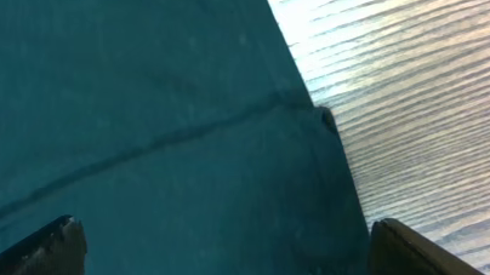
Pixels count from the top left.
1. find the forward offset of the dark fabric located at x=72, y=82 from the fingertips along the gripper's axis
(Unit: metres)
0.182 m.
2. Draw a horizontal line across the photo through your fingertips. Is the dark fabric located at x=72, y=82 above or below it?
The dark fabric located at x=72, y=82 appears above the fingertips in the photo.
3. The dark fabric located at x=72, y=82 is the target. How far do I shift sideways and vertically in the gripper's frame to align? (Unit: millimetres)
You'd move 109 mm left and 37 mm down.
